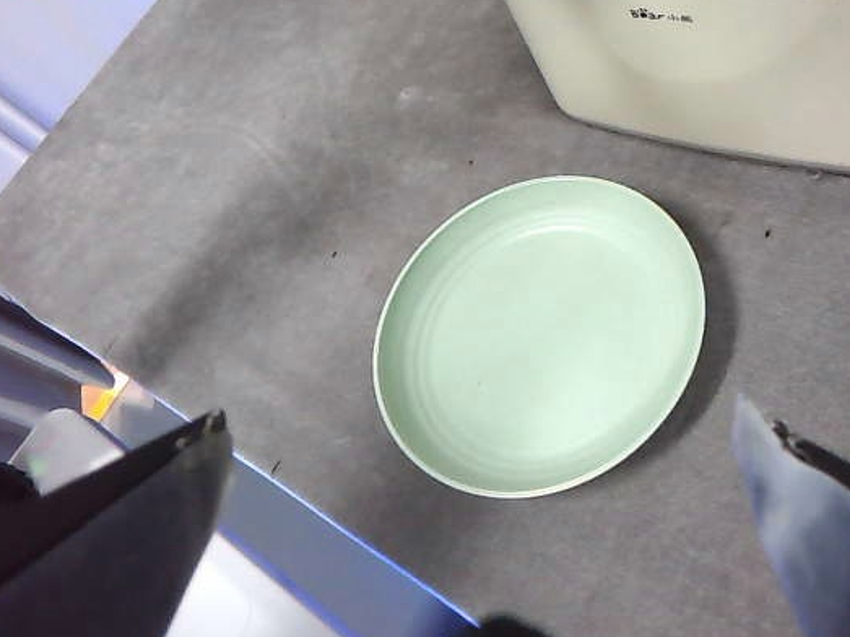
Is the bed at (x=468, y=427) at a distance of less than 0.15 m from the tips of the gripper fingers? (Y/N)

Can't see any bed.

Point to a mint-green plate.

(x=543, y=332)

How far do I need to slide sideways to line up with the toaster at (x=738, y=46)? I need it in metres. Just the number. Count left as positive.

-0.115

